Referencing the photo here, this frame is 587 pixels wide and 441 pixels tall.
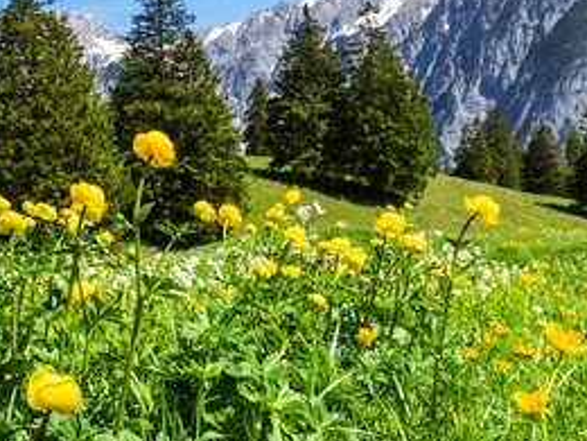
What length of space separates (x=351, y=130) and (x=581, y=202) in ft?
84.9

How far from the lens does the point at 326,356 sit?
3.06m

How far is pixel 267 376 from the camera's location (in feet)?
7.87

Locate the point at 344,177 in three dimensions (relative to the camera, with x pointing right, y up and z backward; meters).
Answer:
(2.87, 2.77, -43.54)

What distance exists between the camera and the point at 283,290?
371 cm

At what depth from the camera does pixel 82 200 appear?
2032 mm

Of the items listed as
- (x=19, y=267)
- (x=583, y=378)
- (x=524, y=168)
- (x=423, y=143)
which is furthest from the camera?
(x=524, y=168)

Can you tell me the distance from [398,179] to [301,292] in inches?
1517

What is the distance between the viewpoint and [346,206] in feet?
128

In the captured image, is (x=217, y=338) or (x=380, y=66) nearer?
(x=217, y=338)

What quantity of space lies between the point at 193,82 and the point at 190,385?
1131 inches

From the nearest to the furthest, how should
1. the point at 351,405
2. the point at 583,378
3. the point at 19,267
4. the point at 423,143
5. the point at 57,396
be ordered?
the point at 57,396, the point at 19,267, the point at 351,405, the point at 583,378, the point at 423,143

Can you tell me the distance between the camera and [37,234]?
2957mm

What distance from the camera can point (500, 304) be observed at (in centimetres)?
574

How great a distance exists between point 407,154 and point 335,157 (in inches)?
167

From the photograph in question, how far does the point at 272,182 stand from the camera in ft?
132

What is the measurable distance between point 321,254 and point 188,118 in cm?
2552

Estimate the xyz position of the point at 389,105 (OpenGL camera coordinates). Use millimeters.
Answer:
(5519, 7147, -42850)

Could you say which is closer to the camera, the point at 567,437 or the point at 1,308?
the point at 1,308

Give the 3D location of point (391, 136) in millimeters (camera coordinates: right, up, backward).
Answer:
(5482, 5060, -41751)

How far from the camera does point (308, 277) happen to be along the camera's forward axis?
3954 mm

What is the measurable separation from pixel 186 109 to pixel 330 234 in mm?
24724
